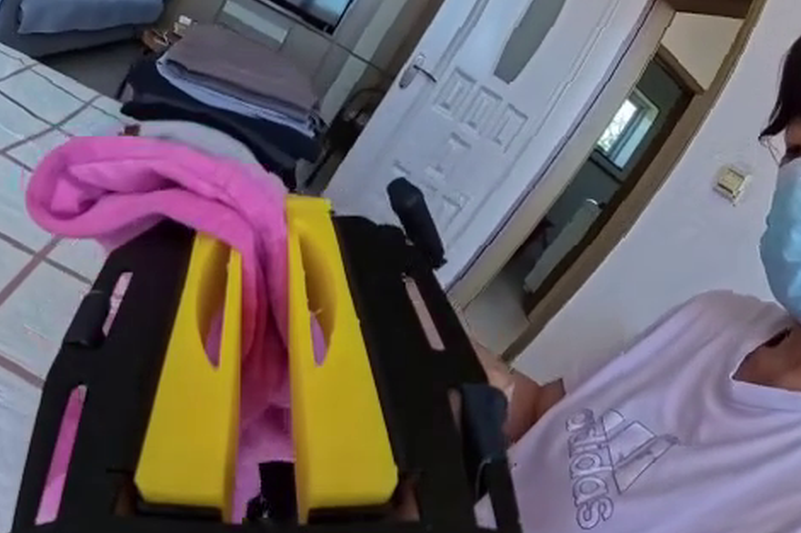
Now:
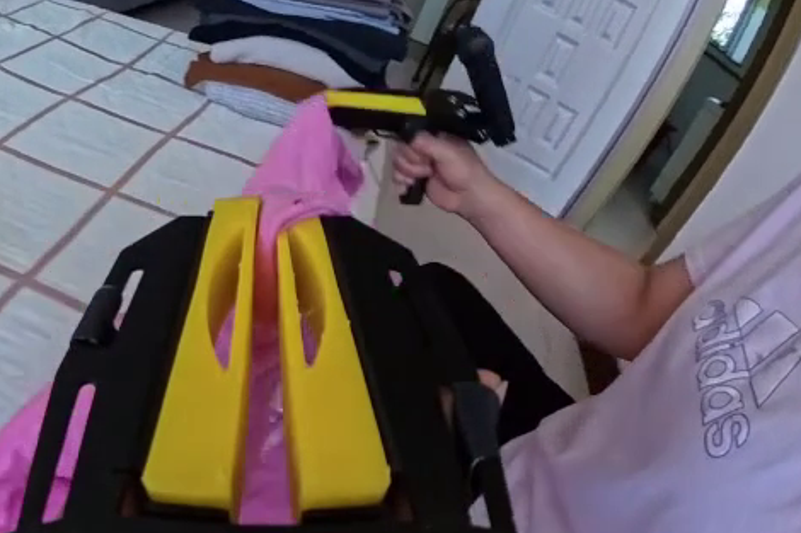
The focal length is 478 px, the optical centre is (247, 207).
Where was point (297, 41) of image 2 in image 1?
[221, 131]
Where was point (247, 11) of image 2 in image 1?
[179, 97]
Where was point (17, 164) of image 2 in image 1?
out of view
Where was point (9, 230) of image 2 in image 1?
out of view
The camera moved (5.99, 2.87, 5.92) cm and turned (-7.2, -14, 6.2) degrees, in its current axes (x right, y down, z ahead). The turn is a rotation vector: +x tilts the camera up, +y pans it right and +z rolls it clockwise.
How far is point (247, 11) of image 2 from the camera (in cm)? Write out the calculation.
Same point in image 1: (179, 97)
Lens distortion: too large to triangulate
Depth by eye ≈ 78.1 cm
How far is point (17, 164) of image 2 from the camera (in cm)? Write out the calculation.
Same point in image 1: out of view, so can't triangulate
Depth by eye ≈ 62.1 cm
